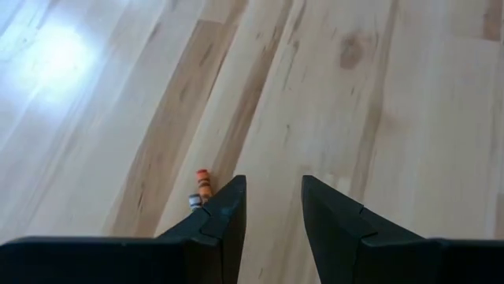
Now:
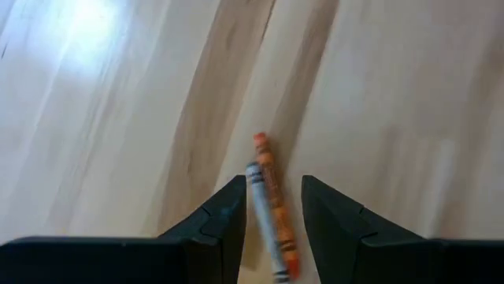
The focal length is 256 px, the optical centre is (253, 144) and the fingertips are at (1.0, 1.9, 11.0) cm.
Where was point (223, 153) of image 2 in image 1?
[170, 187]
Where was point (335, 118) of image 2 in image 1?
[263, 159]
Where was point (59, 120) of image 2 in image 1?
[22, 152]
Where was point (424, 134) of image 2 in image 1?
[326, 171]
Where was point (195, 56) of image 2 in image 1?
[154, 104]
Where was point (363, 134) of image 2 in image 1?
[283, 171]
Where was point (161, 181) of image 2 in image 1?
[114, 207]
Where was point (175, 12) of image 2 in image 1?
[140, 68]
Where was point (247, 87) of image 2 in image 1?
[195, 132]
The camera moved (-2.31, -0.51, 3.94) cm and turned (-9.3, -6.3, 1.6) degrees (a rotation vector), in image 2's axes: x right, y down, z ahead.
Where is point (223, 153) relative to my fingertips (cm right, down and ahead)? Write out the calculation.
Match in image 1: (170, 187)
Lens distortion: small
Corrected for the turn = (170, 187) rotated by (9.3, 6.3, -1.6) degrees = (202, 146)
Disparity in x = 202 - 223 = -21 px
Pixels from centre = 202 - 253 = -51 px
Depth = (focal length * move right - pixels from centre * move ahead) / disparity = (256 * (-2.31) - (-51) * 3.94) / (-21) = (-591.36 - (-200.94)) / (-21) = -390.42 / (-21) = 18.6 cm
Right of the camera = (x - centre x) * depth / focal length = (223 - 253) * 18.6 / 256 = -2.2 cm
Down from the camera = (y - centre y) * depth / focal length = (153 - 144) * 18.6 / 256 = 0.7 cm
Offset = (right, down, depth) - fingertips = (-2.2, 0.7, 18.6) - (1.0, 1.9, 11.0) = (-3.2, -1.2, 7.6) cm
Is that point where the fingertips would close? no
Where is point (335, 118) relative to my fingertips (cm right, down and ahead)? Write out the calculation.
Match in image 1: (263, 159)
Lens distortion: small
Corrected for the turn = (263, 159) rotated by (9.3, 6.3, -1.6) degrees = (291, 117)
Disparity in x = 291 - 335 = -44 px
Pixels from centre = 291 - 253 = 38 px
Depth = (focal length * move right - pixels from centre * move ahead) / disparity = (256 * (-2.31) - 38 * 3.94) / (-44) = (-591.36 - 149.72) / (-44) = -741.08 / (-44) = 16.8 cm
Right of the camera = (x - centre x) * depth / focal length = (335 - 253) * 16.8 / 256 = 5.4 cm
Down from the camera = (y - centre y) * depth / focal length = (118 - 144) * 16.8 / 256 = -1.7 cm
Offset = (right, down, depth) - fingertips = (5.4, -1.7, 16.8) - (1.0, 1.9, 11.0) = (4.4, -3.6, 5.8) cm
Is that point where the fingertips would close? no
